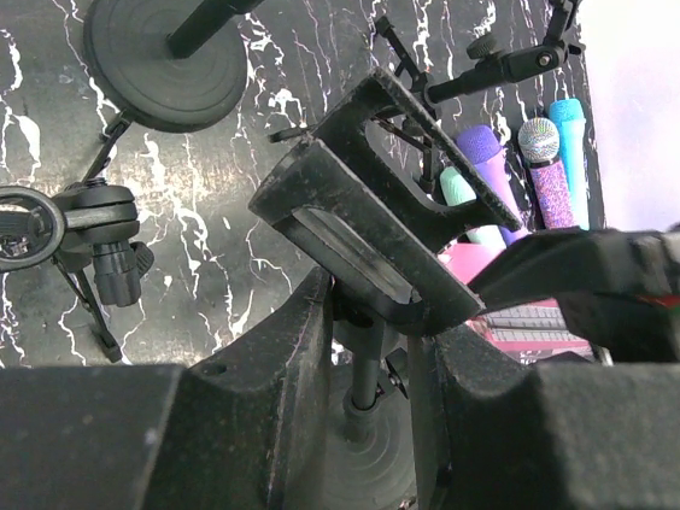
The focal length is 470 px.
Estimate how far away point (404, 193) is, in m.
0.107
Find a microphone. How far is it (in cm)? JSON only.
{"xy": [537, 136], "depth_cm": 59.4}
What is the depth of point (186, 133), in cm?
34.3
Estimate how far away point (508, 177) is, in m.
0.608
